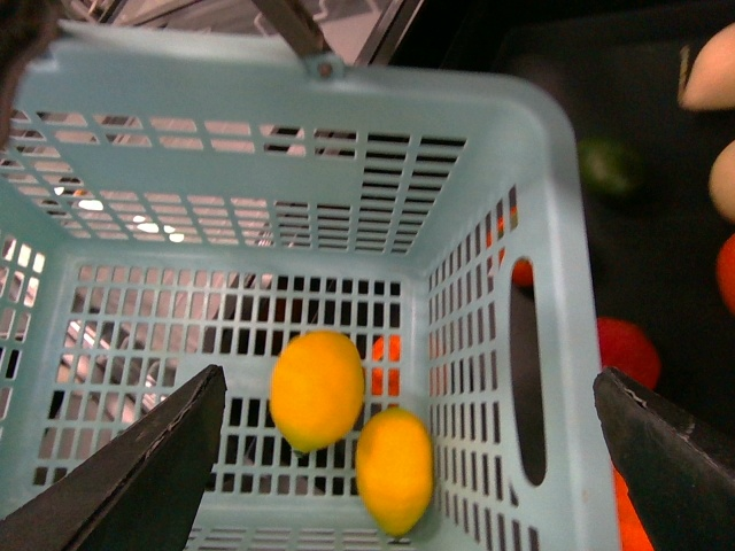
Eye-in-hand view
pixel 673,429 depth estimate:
7.7 centimeters.
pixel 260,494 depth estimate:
34.4 centimeters.
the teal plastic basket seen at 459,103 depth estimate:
21.3 centimeters.
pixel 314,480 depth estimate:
34.6 centimeters.
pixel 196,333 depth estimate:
37.1 centimeters.
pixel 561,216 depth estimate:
20.1 centimeters.
